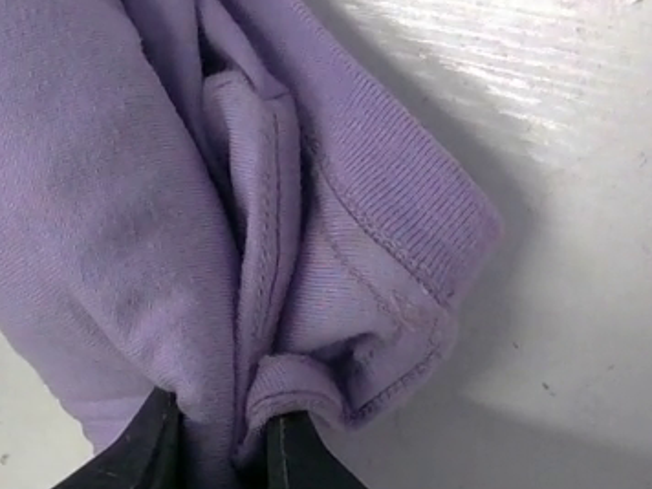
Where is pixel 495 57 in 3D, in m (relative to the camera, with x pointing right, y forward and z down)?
(0.029, 0.132, -0.032)

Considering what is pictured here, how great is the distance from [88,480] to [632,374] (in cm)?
9.5

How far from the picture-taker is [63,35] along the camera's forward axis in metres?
0.130

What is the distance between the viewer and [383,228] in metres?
0.127

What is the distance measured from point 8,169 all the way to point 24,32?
0.081 ft

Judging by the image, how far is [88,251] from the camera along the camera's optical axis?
0.125 m

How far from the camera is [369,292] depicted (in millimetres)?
127

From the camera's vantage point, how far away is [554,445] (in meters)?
0.141

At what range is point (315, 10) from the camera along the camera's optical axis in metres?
0.146

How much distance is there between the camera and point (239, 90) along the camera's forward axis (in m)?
0.134

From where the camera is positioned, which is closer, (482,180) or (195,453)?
(195,453)

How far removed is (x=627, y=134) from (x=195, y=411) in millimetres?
85

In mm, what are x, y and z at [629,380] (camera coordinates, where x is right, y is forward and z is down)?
(54, 132, 24)

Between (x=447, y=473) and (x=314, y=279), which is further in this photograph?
(x=447, y=473)

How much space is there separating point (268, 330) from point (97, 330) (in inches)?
1.27

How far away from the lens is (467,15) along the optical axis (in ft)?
0.436

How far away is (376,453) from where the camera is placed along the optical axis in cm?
16.0

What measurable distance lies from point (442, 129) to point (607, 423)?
0.205 ft

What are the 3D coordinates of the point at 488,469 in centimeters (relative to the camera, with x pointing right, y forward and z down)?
(3.3, 14.8, 4.6)

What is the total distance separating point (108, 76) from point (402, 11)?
0.055 meters
